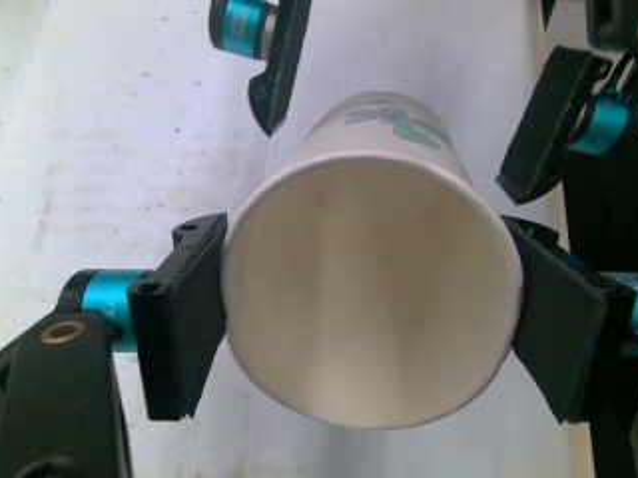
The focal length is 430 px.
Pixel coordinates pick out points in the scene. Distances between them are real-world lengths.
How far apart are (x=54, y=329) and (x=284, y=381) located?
50 mm

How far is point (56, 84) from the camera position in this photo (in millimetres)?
256

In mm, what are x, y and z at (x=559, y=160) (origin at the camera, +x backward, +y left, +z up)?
(-116, -65, 21)

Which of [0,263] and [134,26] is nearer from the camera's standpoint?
[0,263]

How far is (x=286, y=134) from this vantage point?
0.781 feet

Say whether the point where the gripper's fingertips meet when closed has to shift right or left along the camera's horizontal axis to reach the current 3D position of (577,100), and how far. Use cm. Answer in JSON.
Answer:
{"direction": "right", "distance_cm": 5.5}

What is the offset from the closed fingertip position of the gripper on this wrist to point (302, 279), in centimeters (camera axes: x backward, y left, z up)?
(-2.1, 1.5, -0.5)

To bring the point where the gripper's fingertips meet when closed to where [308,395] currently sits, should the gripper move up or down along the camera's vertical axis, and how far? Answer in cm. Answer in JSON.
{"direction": "down", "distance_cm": 3.0}

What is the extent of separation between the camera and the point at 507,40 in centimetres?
25.3

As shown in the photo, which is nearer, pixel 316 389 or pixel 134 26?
pixel 316 389

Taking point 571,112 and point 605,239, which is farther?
point 605,239

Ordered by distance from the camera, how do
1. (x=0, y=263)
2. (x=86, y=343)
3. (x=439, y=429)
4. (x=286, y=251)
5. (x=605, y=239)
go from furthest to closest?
(x=605, y=239), (x=0, y=263), (x=439, y=429), (x=286, y=251), (x=86, y=343)

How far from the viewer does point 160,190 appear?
23.1 cm

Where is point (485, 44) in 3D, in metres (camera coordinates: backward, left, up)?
(-0.253, -0.098, 0.114)

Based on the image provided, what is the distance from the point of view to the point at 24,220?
0.751ft

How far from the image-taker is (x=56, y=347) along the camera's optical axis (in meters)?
0.066

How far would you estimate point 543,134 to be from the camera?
0.115 metres

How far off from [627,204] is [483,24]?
0.169 m

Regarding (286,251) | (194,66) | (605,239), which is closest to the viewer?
(286,251)

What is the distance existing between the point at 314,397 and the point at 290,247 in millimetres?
50

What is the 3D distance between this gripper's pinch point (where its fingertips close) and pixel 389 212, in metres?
0.053

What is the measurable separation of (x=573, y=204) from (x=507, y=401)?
0.186 metres

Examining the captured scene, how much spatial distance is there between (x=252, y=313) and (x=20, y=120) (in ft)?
0.756

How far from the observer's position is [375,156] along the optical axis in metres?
0.079

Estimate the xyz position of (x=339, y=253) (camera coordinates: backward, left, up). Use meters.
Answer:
(-0.154, -0.007, -0.005)

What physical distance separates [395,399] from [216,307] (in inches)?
1.87

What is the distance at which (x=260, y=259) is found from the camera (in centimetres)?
11.2
